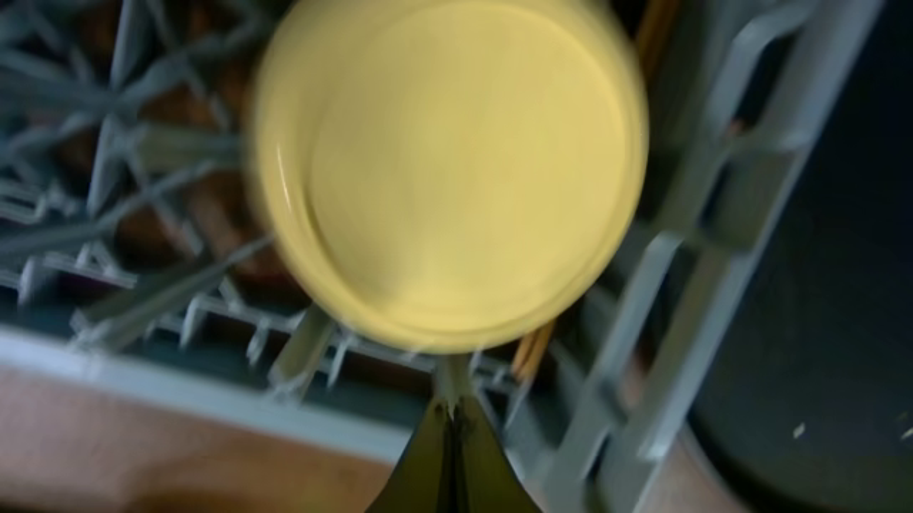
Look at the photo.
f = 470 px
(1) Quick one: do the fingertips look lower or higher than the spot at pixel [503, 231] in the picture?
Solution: lower
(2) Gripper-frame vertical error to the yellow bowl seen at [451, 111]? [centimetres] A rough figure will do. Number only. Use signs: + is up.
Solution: +5
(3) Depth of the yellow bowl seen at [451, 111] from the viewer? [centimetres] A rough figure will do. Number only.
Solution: 11
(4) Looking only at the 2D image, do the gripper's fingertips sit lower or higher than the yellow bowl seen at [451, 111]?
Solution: lower
